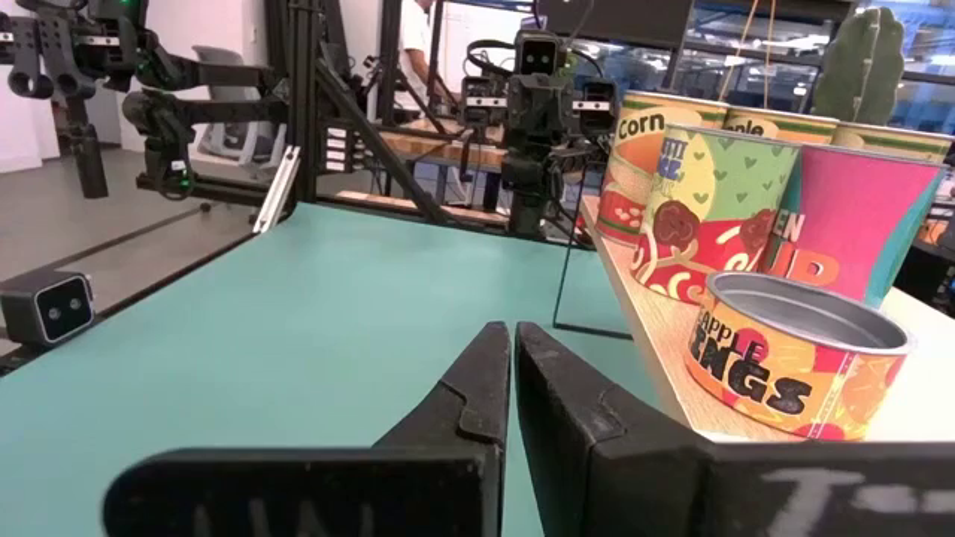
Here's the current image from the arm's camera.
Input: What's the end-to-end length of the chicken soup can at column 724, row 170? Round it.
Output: Roughly 0.08 meters at its longest.
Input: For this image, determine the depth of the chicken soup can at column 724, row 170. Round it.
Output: Maybe 0.22 meters.
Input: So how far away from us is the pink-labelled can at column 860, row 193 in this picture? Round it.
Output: The camera is 0.22 meters from the pink-labelled can at column 860, row 193.
